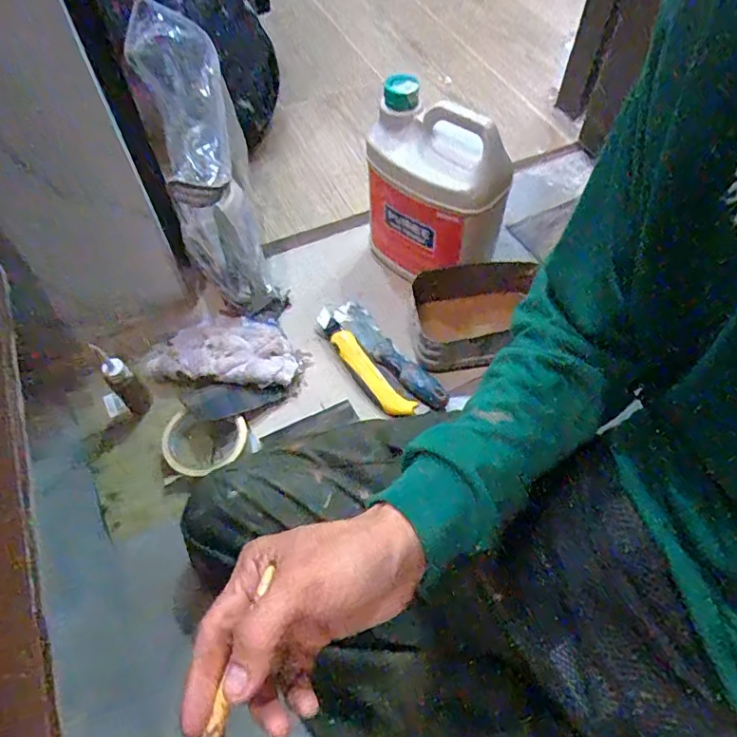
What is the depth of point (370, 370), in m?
0.671
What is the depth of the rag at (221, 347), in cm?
70.0
